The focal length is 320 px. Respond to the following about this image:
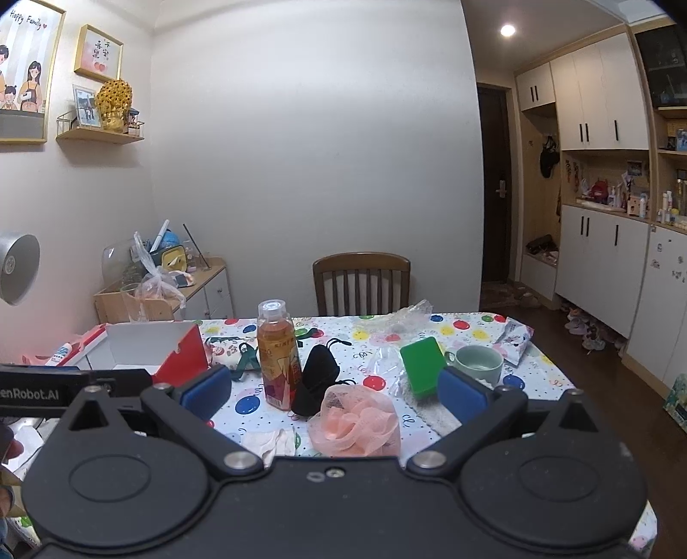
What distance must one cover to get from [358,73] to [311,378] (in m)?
1.320

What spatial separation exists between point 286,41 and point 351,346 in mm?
1374

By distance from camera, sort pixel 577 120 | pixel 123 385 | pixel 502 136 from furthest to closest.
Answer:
pixel 502 136, pixel 577 120, pixel 123 385

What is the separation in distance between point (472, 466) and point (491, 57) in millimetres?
3351

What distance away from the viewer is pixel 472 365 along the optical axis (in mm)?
529

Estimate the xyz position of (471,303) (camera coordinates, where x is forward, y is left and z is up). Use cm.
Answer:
(153.5, -68.5, -5.2)

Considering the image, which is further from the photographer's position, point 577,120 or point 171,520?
point 577,120

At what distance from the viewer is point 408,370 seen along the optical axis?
1.667ft

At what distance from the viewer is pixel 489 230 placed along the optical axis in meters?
2.896

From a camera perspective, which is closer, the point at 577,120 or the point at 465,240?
the point at 465,240

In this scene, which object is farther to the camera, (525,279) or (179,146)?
(525,279)

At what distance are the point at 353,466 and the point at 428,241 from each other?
57.72 inches

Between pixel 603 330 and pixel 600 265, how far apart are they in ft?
1.589

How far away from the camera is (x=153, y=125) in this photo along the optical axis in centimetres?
122.4

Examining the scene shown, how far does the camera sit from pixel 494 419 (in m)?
0.075

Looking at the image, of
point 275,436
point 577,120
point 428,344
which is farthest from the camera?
point 577,120

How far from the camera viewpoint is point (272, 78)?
1.188 meters

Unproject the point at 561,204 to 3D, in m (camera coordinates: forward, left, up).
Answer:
(2.083, -1.842, 0.724)

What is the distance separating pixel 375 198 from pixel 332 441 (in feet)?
3.883

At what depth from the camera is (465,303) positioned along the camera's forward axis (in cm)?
153.5

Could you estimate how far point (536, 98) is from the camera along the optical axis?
2.046 meters

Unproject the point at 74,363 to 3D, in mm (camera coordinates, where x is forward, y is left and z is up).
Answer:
(483, 546, -145)

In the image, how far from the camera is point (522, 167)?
8.387 feet
